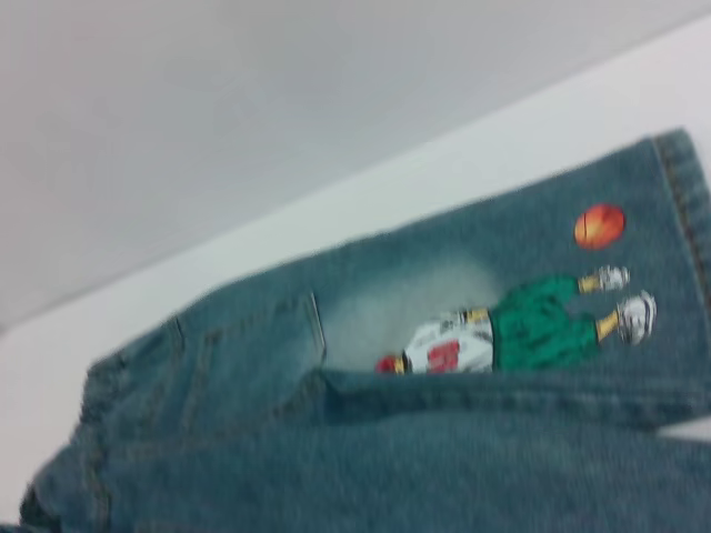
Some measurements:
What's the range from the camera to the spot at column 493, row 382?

10.9 in

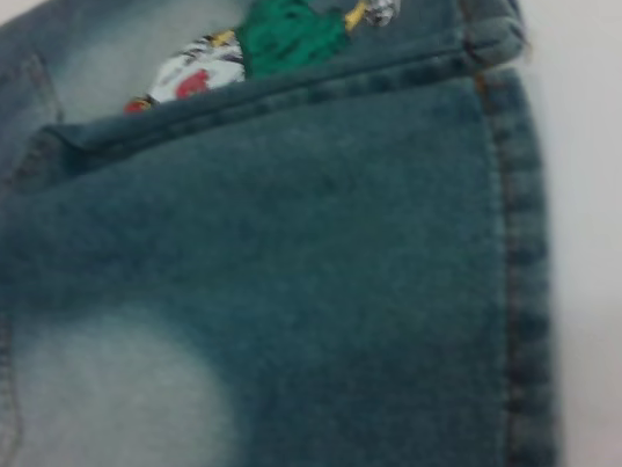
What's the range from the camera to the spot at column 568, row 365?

7.0 in

